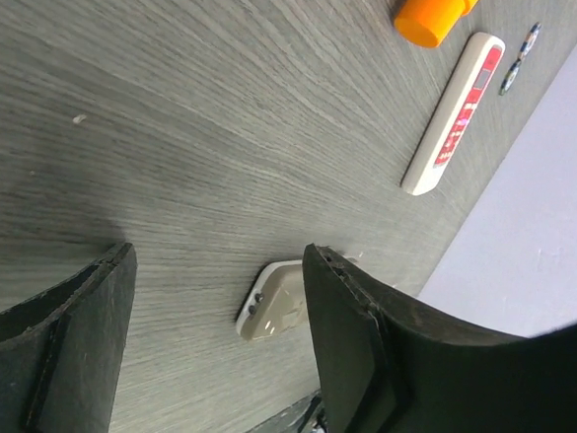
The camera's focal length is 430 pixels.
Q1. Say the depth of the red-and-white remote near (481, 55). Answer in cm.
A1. 30.6 cm.

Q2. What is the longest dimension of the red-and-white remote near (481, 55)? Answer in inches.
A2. 5.2 in.

